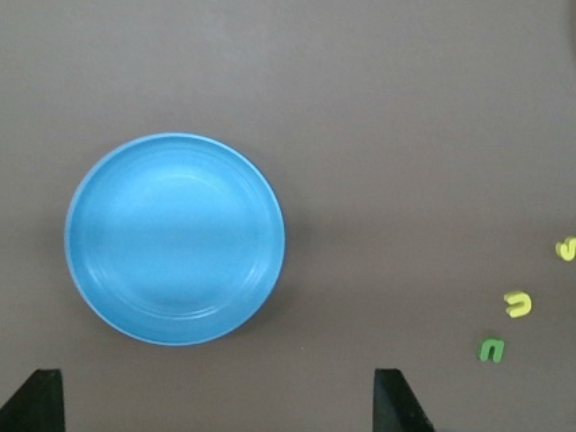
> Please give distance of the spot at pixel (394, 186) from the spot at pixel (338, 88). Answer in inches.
Around 4.3 in.
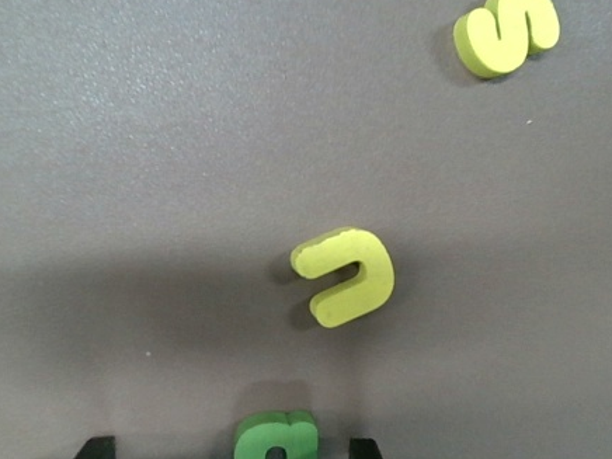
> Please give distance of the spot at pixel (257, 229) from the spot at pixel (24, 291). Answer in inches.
Around 2.5 in.
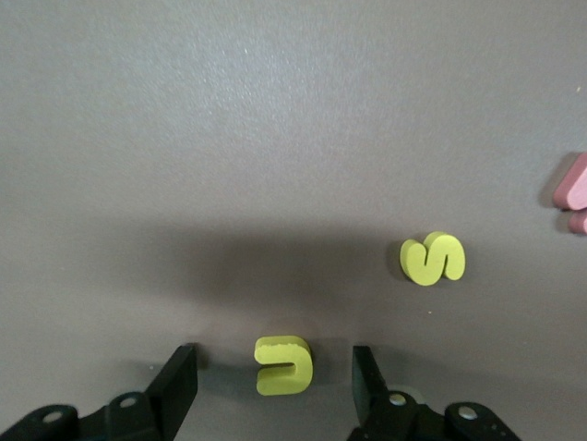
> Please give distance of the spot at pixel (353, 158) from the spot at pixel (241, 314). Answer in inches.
Around 3.2 in.
